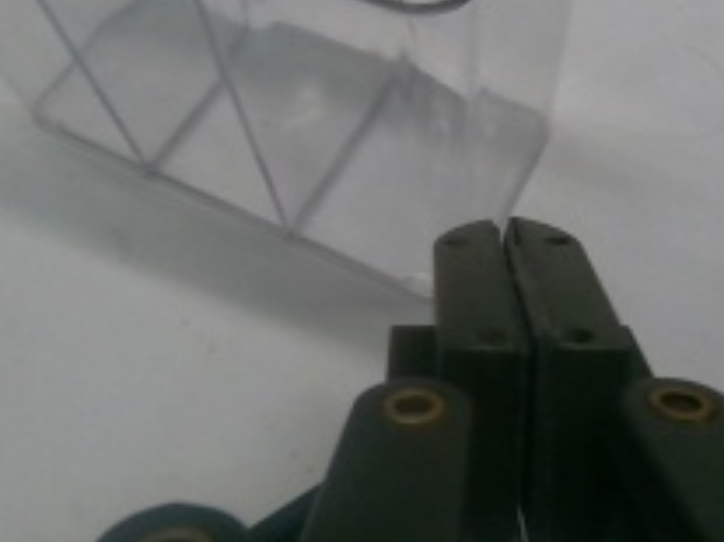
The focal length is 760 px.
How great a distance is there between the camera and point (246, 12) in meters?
0.114

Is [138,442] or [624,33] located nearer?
[138,442]

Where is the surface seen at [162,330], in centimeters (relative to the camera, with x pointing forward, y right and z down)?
(17.6, -4.4, 1.3)

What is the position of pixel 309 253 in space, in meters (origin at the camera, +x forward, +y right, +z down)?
(0.181, -0.012, -0.004)

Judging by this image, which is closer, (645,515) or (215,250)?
(645,515)

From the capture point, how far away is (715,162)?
179 millimetres

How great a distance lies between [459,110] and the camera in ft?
0.368

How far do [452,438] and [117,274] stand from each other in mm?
134

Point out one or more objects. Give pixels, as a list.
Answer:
- clear plastic organiser (267,33)

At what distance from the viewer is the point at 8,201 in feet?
0.647

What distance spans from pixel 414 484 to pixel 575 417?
22 millimetres

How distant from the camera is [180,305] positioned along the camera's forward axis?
178 millimetres

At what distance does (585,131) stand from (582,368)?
125mm

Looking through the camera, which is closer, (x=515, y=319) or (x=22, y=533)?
(x=515, y=319)

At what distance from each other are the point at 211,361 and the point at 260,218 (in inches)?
1.47

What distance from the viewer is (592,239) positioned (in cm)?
17.3

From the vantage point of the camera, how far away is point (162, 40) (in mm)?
137

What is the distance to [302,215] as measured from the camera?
173 mm
